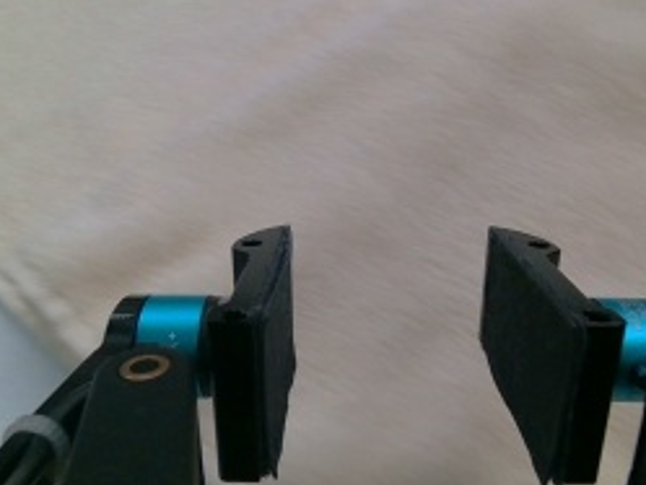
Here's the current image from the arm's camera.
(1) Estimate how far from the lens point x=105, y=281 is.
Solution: Approximately 18.6 centimeters.
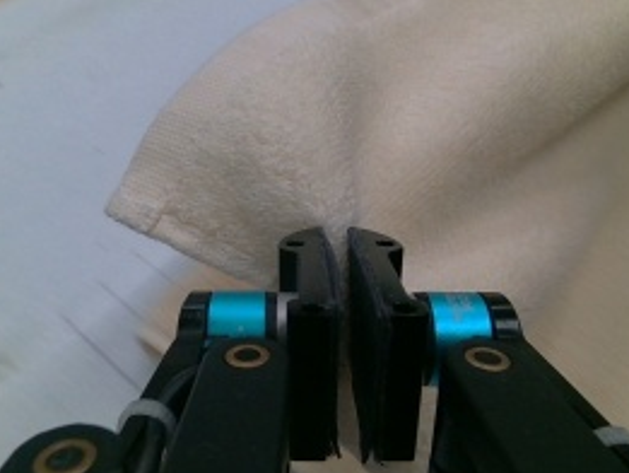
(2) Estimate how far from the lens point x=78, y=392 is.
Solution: Approximately 18.3 centimeters.
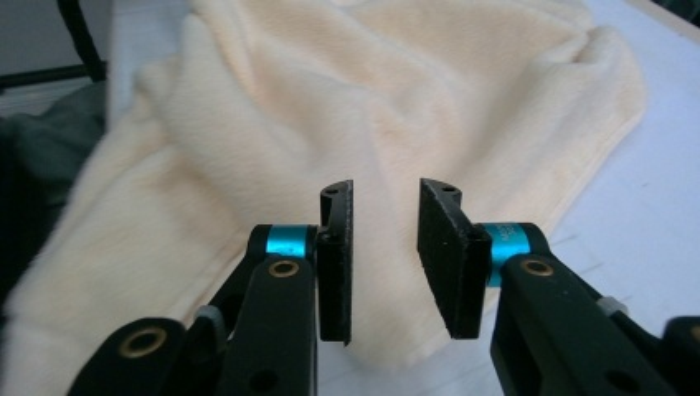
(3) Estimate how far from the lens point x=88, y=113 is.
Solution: Approximately 32.7 centimeters.
